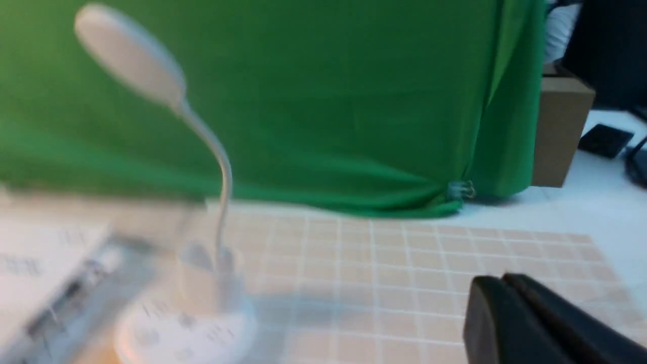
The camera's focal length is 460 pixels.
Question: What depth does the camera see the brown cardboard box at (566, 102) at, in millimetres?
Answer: 672 mm

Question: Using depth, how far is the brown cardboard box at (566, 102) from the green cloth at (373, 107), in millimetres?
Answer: 294 mm

